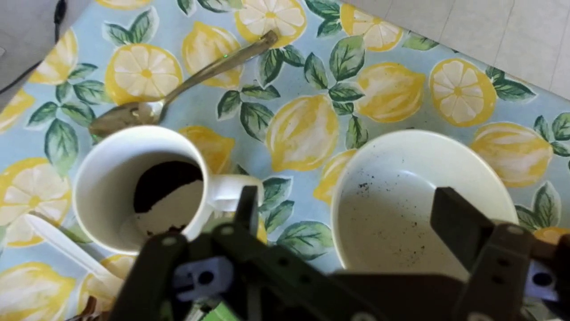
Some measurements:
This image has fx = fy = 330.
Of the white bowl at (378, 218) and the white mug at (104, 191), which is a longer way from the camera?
the white bowl
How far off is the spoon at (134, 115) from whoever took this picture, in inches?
roughly 11.6 inches
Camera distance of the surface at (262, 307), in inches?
roughly 3.9 inches
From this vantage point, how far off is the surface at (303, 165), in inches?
roughly 12.5 inches
